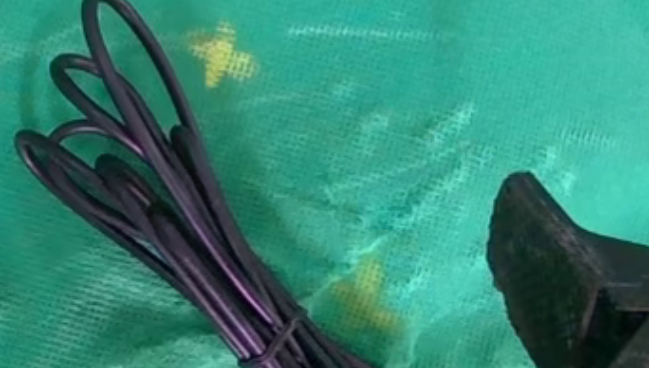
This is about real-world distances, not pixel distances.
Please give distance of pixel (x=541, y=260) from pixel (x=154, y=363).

8.0 cm.

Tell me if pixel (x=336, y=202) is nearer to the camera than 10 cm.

No.

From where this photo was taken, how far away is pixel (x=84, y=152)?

17.2 cm.

